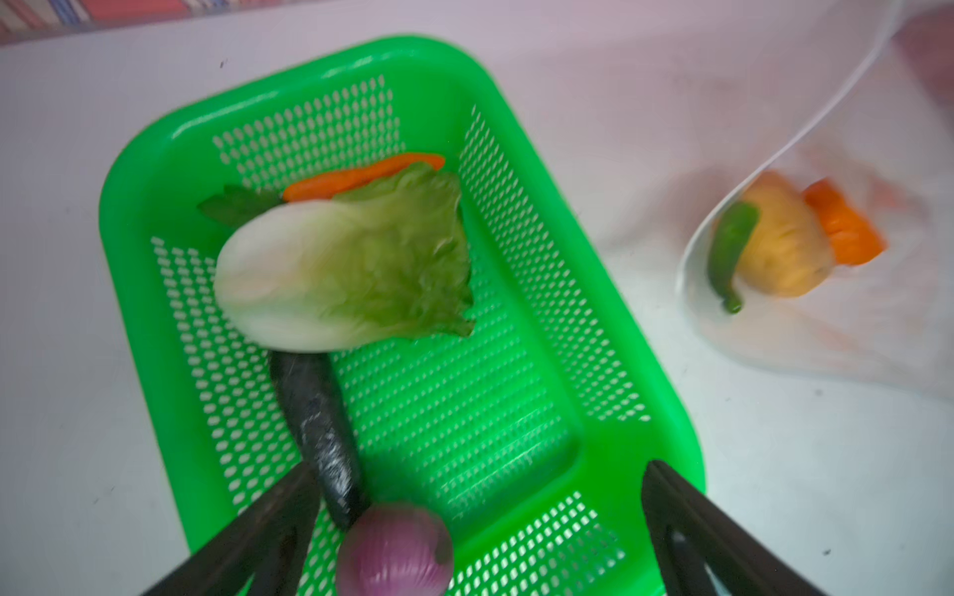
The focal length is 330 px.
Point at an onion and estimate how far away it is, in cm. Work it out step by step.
Position in the image: (395, 553)
Opposite edges: (339, 550), (452, 550)
Apparent size = 452 - 339 = 113 px
Physical size ≈ 7.3 cm
Distance from the camera = focal length × physical size / apparent size = 330 × 7.3 / 113 = 21.3 cm
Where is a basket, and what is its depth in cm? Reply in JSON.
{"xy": [512, 425], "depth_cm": 28.2}
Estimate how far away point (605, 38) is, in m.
0.403
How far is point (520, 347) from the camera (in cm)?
29.8
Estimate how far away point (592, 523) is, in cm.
23.6
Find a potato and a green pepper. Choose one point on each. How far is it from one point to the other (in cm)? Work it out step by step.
Potato: pixel (786, 261), depth ≈ 25.3 cm
Green pepper: pixel (740, 218), depth ≈ 26.4 cm
Gap in the image plane ≈ 4.2 cm
Depth gap = 26.4 - 25.3 = 1.1 cm
Straight-line distance = √(gap in the image plane² + depth gap²) = √(4.2² + 1.1²) = 4.3 cm
